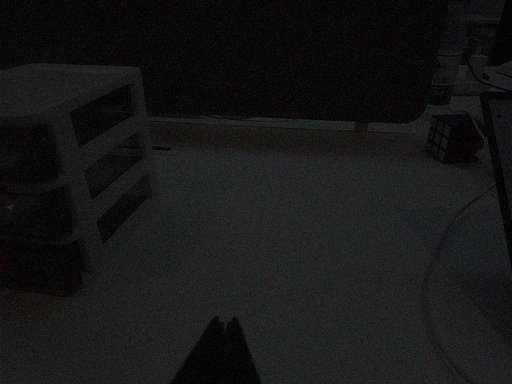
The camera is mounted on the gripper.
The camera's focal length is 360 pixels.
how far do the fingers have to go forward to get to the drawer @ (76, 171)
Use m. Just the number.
0.19
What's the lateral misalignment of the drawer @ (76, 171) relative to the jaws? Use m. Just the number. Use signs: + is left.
0.14
